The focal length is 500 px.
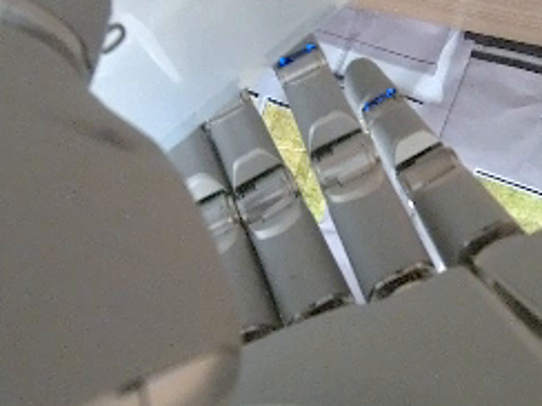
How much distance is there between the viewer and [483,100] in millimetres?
516

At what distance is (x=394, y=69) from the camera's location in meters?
0.558

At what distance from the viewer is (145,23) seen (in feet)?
0.375

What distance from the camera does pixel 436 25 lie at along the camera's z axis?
534 millimetres

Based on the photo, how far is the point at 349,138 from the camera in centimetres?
12.6

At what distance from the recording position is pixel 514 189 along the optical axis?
0.494 metres

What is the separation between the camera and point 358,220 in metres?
0.114
